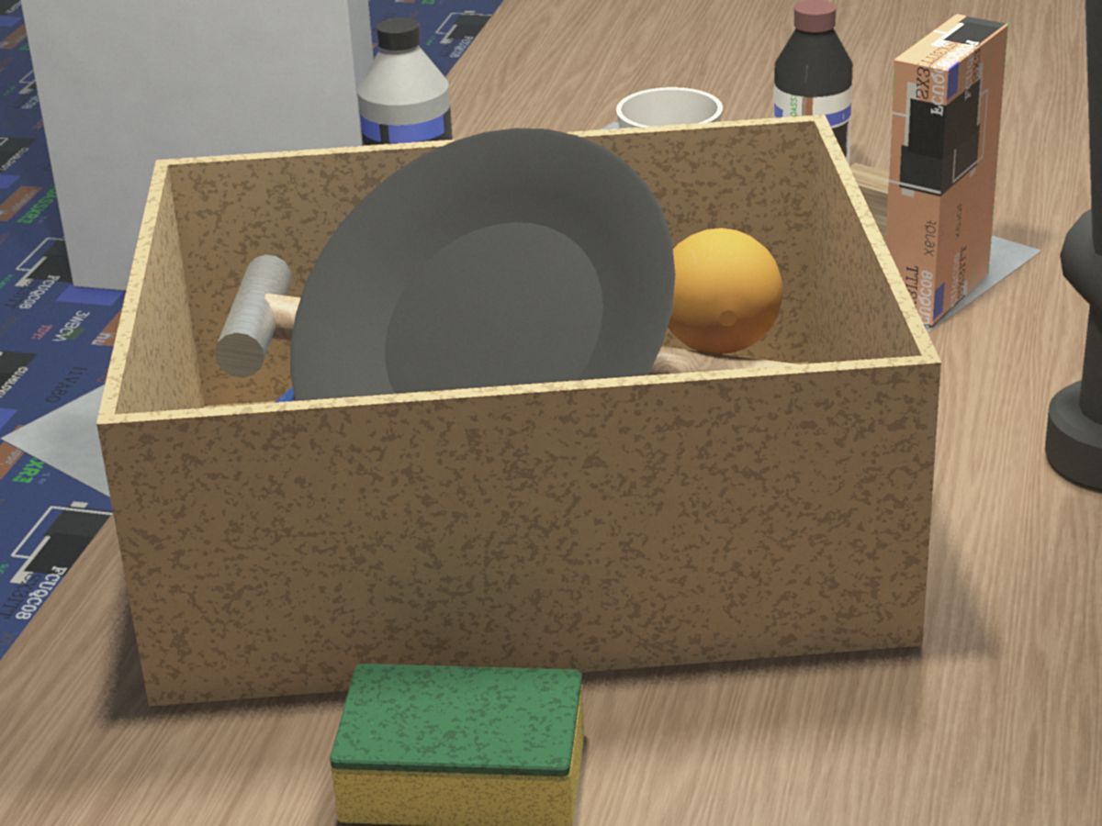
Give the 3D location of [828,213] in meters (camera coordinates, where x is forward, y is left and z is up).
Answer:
(1.198, -0.163, 0.117)

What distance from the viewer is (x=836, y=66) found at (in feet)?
4.801

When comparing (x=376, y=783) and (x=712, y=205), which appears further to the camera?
(x=712, y=205)

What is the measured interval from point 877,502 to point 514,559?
182 millimetres

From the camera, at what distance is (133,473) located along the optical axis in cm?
97.3

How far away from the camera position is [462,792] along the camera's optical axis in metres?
0.948

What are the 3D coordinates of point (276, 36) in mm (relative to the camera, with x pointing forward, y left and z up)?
(2499, 335, 461)

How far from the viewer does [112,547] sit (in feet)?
3.844

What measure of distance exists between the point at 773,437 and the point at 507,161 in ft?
0.807

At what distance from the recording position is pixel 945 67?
1.254m

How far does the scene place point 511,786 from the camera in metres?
0.943

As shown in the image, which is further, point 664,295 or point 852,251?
point 852,251

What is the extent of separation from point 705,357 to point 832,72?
395mm

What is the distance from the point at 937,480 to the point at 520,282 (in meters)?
0.279

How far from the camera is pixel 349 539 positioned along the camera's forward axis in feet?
3.287

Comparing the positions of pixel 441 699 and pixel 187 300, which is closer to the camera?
pixel 441 699

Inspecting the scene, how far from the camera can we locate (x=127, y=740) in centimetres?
102.6
